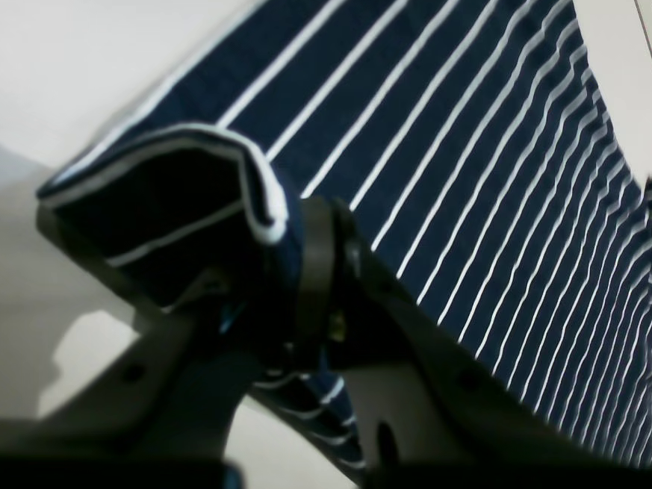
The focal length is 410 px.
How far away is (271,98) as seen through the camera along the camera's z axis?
197mm

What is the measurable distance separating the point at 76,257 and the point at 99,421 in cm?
13.0

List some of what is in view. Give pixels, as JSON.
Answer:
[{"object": "fabric", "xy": [460, 152]}]

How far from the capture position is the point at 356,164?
8.92 inches

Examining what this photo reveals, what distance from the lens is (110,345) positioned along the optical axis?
0.557 ft

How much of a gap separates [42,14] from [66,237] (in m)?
0.087

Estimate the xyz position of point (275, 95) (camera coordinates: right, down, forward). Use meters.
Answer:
(-0.025, -0.074, 0.199)

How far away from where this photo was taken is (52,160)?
0.508ft

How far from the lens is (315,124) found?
0.693 ft

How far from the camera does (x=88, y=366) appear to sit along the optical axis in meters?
0.165

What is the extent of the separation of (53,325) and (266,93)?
0.455 ft

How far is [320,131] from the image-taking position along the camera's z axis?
0.213 m

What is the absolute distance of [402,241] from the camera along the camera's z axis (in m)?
0.249

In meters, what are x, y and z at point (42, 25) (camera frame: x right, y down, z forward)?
(-0.110, -0.086, 0.151)
